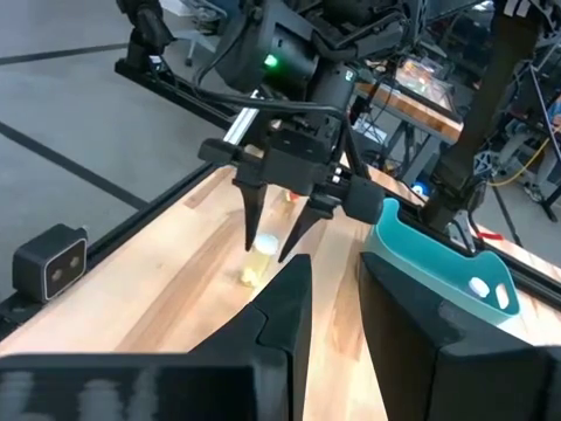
estimated depth of the spot at (462, 163) (m) ... 0.59
nearest to cam (the spot at (277, 200)|the spot at (284, 161)) ... spot at (284, 161)
the spot at (181, 19) depth beyond the spot at (113, 153) (m) ... 1.91
the spot at (284, 161)–the spot at (277, 200) distance (m) ... 0.28
the spot at (14, 147) observed depth (m) ... 1.71
camera-to-spot at (53, 156) distance (m) ... 1.75
spatial distance the spot at (462, 163) to the spot at (113, 153) (m) ... 1.75
Euclidean distance the spot at (53, 156) to the spot at (181, 19) (m) ... 2.66
